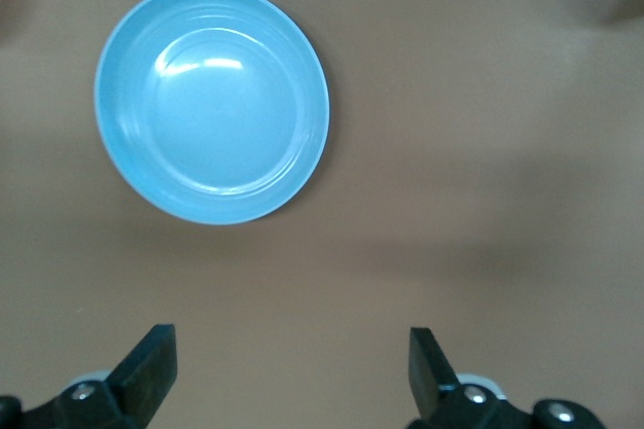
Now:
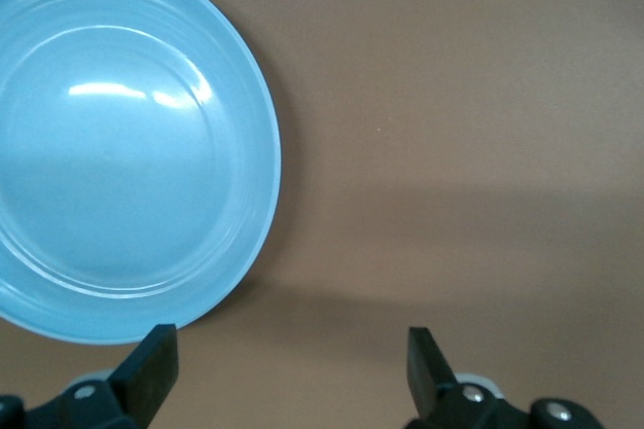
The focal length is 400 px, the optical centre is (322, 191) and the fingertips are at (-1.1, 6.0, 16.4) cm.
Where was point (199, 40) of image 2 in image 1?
[275, 36]
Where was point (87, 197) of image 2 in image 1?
[206, 137]
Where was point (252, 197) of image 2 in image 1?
[309, 133]
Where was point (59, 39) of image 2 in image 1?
[187, 37]
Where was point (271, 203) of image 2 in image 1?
[323, 136]
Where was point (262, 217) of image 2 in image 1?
[318, 143]
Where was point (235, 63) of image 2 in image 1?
[298, 50]
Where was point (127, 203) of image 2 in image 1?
[230, 139]
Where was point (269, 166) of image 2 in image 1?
[320, 113]
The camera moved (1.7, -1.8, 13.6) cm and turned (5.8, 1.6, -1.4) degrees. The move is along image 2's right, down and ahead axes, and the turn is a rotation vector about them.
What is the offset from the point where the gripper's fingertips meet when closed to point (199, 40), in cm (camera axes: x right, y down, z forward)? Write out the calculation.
Same point in image 1: (275, 36)
Lens distortion: small
Without the rotation = (275, 36) rotated by (-5.8, -1.6, 1.4) degrees = (269, 79)
Shift in x = 269 − 199 = 70 px
Pixels from centre = 269 − 322 = -53 px
Depth = (focal length × move right − pixels from centre × move ahead) / shift = (400 × 1.7 − (-53) × 13.6) / 70 = (680 − (-720.8)) / 70 = 1400.8 / 70 = 20.0 cm
Right of the camera = (x − centre x) × depth / focal length = (199 − 322) × 20.0 / 400 = -6.2 cm
Down from the camera = (y − centre y) × depth / focal length = (40 − 191) × 20.0 / 400 = -7.5 cm
From the fingertips = (right, down, depth) − fingertips = (-6.2, -7.5, 20.0) − (-1.1, 6.0, 16.4) = (-5.1, -13.5, 3.6) cm
Is that point where the fingertips would close? no
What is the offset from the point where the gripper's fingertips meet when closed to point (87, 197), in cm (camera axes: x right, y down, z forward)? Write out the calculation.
Same point in image 1: (206, 137)
Lens distortion: small
Without the rotation = (206, 137) rotated by (-5.8, -1.6, 1.4) degrees = (196, 175)
Shift in x = 196 − 87 = 109 px
Pixels from centre = 196 − 322 = -126 px
Depth = (focal length × move right − pixels from centre × move ahead) / shift = (400 × 1.7 − (-126) × 13.6) / 109 = (680 − (-1713.6)) / 109 = 2393.6 / 109 = 22.0 cm
Right of the camera = (x − centre x) × depth / focal length = (87 − 322) × 22.0 / 400 = -12.9 cm
Down from the camera = (y − centre y) × depth / focal length = (197 − 191) × 22.0 / 400 = 0.3 cm
From the fingertips = (right, down, depth) − fingertips = (-12.9, 0.3, 22.0) − (-1.1, 6.0, 16.4) = (-11.8, -5.7, 5.6) cm
Is that point where the fingertips would close? no
